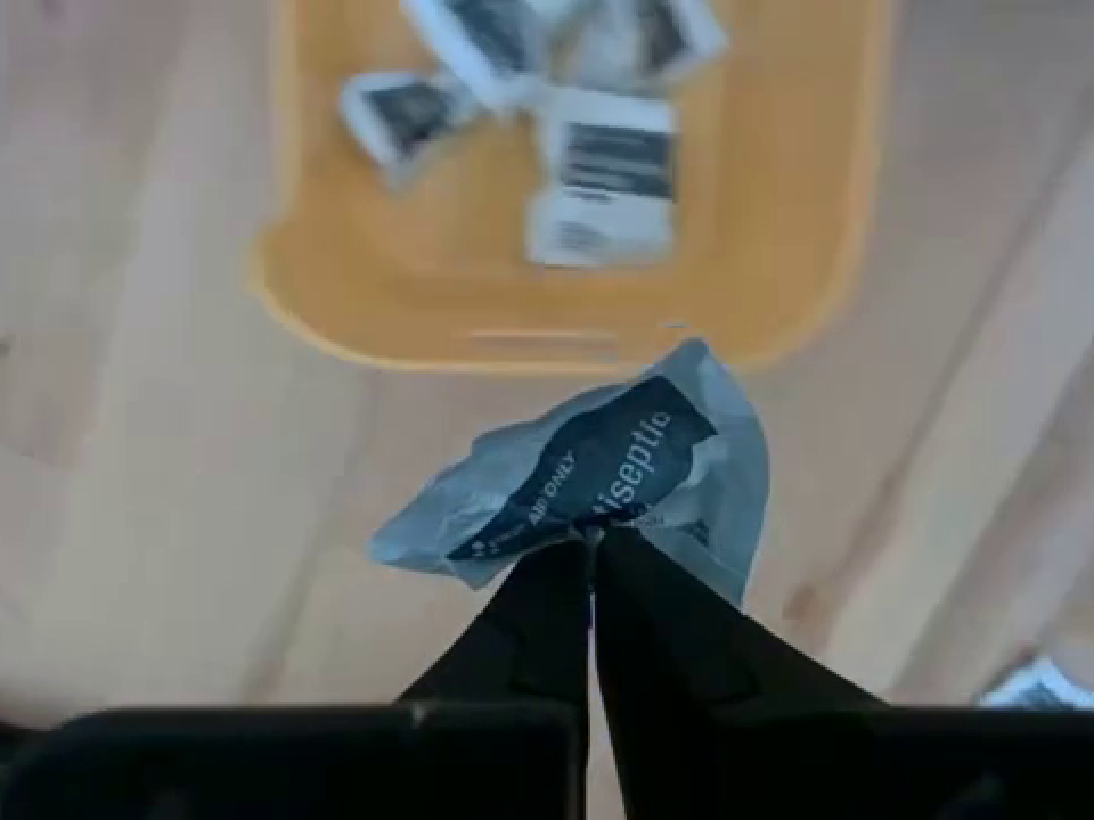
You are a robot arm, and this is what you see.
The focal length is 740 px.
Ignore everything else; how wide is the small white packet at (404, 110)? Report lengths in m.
0.033 metres.

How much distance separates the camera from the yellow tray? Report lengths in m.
0.231 metres.

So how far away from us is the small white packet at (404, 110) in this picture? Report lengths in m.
0.221 metres.

